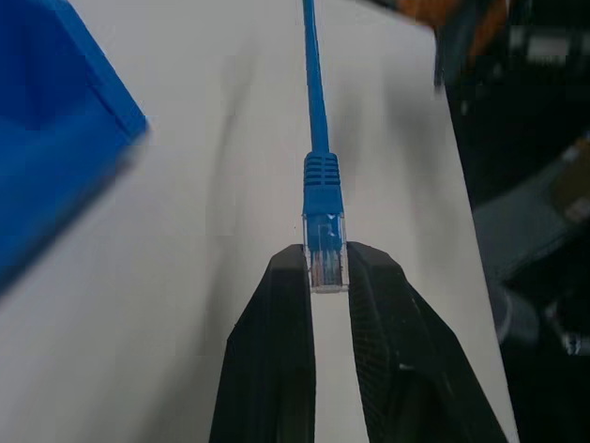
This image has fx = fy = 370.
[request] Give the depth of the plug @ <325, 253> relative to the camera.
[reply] 95 mm
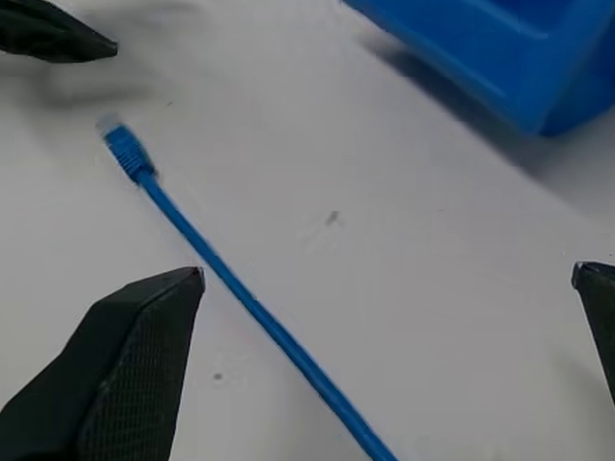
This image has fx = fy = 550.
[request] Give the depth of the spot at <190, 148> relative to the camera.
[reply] 233 mm
